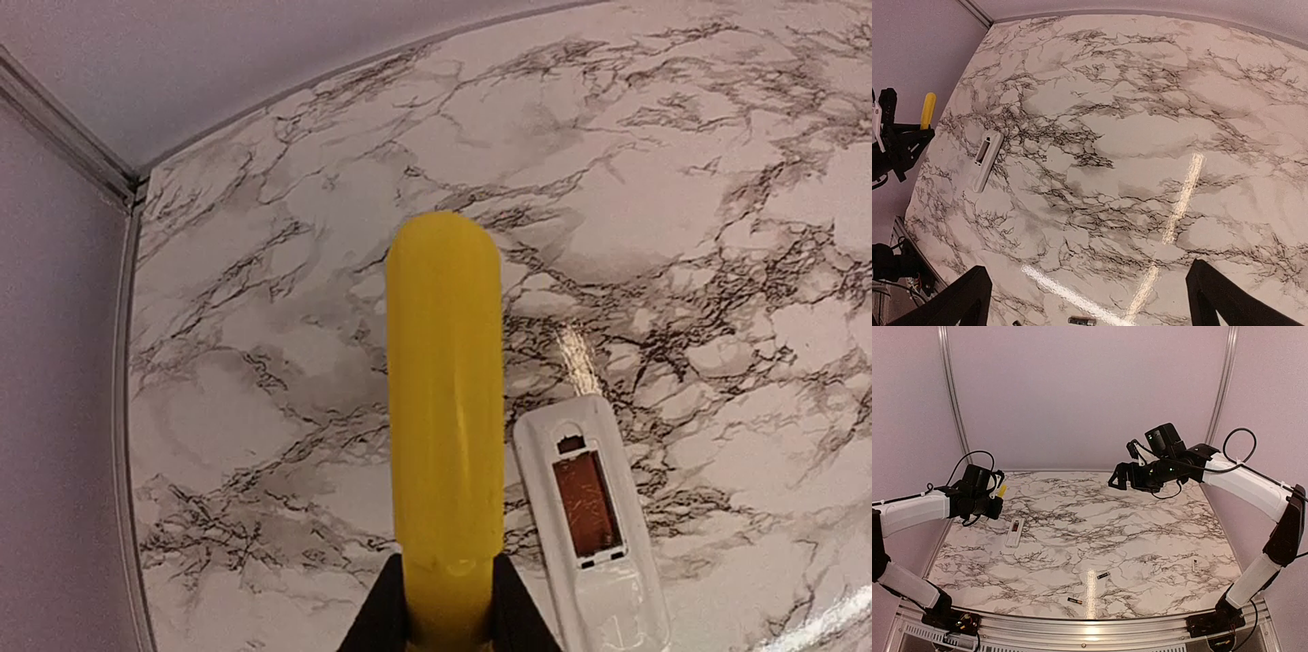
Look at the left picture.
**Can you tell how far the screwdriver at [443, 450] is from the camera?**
6.5 cm

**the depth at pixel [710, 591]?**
17.7 cm

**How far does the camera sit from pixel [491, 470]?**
6.7 cm

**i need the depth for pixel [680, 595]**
18.0 cm

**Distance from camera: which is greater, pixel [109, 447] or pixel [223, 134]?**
Pixel [223, 134]

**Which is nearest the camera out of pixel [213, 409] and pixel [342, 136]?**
Pixel [213, 409]

